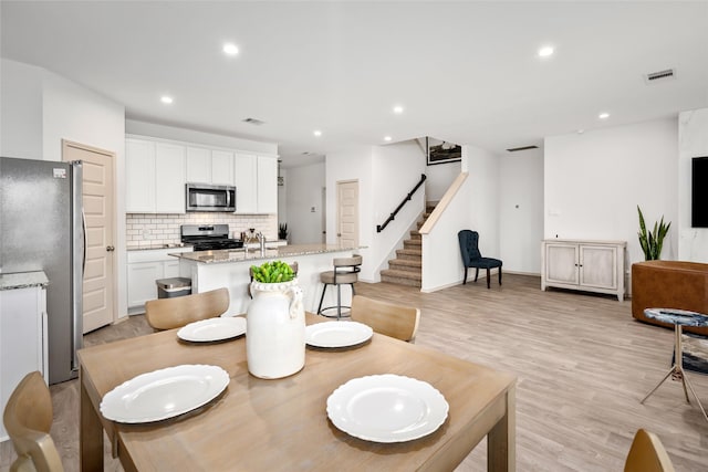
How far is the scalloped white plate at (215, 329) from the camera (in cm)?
159.6
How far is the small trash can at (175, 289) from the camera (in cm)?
357.6
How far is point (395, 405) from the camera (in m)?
0.943
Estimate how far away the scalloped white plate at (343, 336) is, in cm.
153.7
